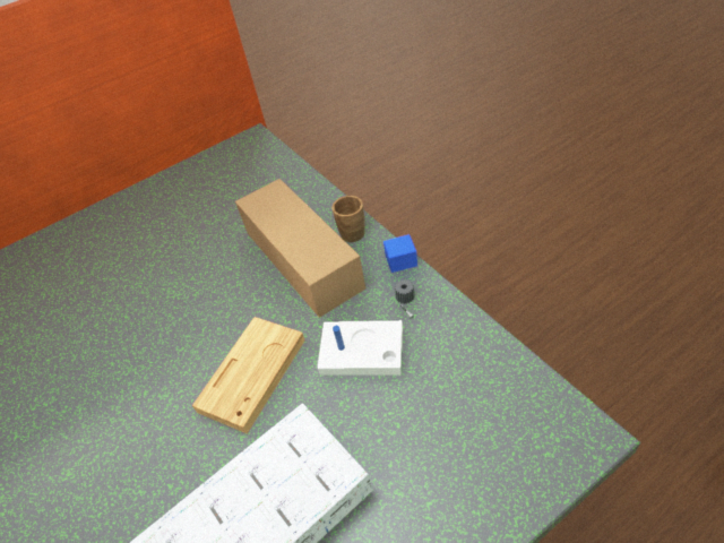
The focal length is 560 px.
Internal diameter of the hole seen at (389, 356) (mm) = 19 millimetres
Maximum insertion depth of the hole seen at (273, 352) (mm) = 3 millimetres
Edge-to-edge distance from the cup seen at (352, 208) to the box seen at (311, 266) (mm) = 28 millimetres
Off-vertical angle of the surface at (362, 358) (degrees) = 90°
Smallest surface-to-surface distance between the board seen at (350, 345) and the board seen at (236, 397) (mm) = 29 millimetres
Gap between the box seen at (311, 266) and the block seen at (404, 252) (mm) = 48 millimetres
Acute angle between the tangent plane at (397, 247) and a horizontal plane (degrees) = 0°
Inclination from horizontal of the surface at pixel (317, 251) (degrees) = 0°
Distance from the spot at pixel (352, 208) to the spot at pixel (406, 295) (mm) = 193 millimetres
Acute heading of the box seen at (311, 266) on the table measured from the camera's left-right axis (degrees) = 55°
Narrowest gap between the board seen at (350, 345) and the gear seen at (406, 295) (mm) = 44 millimetres
